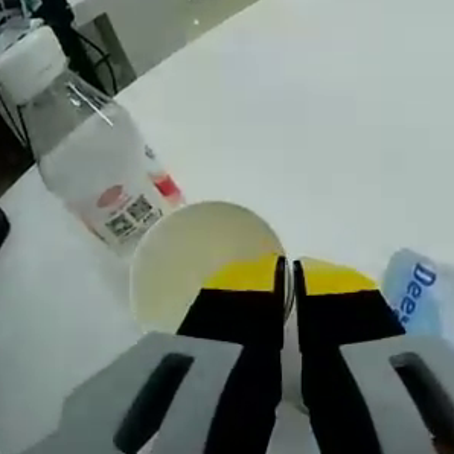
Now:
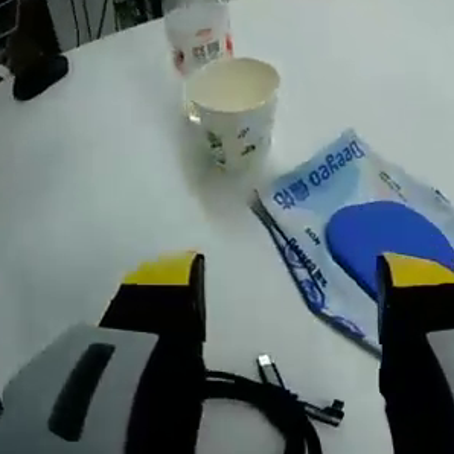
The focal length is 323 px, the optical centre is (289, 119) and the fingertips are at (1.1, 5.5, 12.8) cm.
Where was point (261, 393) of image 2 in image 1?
out of view
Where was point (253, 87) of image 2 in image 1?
[235, 241]
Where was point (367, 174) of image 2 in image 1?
[451, 303]
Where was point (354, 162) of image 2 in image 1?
[427, 294]
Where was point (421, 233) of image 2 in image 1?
out of view
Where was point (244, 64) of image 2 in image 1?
[207, 212]
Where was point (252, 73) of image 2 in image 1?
[224, 223]
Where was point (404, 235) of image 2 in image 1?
out of view
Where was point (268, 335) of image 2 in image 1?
out of view
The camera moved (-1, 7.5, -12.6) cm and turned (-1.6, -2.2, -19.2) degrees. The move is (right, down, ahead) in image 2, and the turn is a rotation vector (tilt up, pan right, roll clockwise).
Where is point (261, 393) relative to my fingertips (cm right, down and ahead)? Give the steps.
Same point in image 1: out of view, so can't triangulate
Depth by eye ≈ 13.1 cm
Right of the camera ≈ -1.6 cm
Down from the camera ≈ 15.4 cm
From the fingertips = (right, down, depth) − fingertips = (-1.6, 15.4, 13.1) − (1.1, 5.5, 12.8) = (-2.7, 9.9, 0.3) cm
Would closing now pinch that exact spot? no
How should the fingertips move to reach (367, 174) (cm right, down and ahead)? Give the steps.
Same point in image 1: (451, 303)
Lens distortion: too large to triangulate
Depth by eye ≈ 26.4 cm
Right of the camera ≈ 6.6 cm
Down from the camera ≈ 4.7 cm
From the fingertips = (right, down, depth) − fingertips = (6.6, 4.7, 26.4) − (1.1, 5.5, 12.8) = (5.5, -0.8, 13.6) cm
Would closing now pinch that exact spot? no
